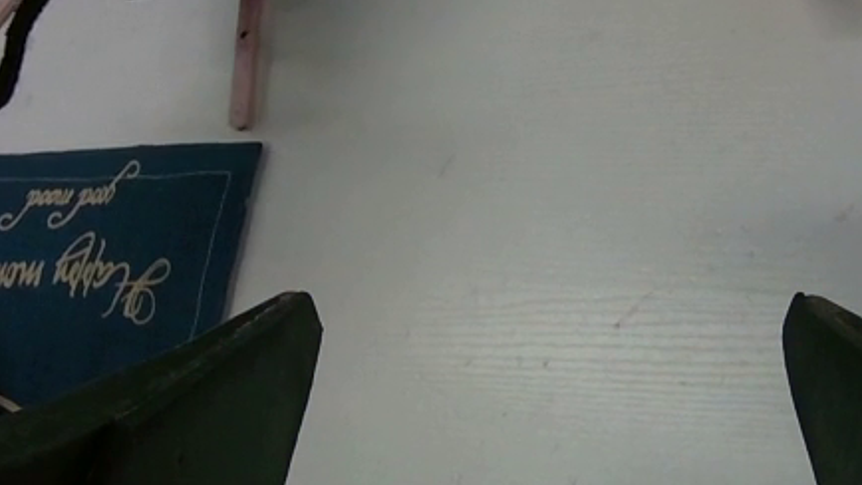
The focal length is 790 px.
Operator: For a person standing where the camera is and facing the same way, which hand, left or right, is farther from the placemat seen at x=68, y=267?
Robot: right
Operator: If something struck the placemat seen at x=68, y=267 on its left as seen in the photo, would the placemat seen at x=68, y=267 move toward the middle or the edge of the frame?
Robot: the middle
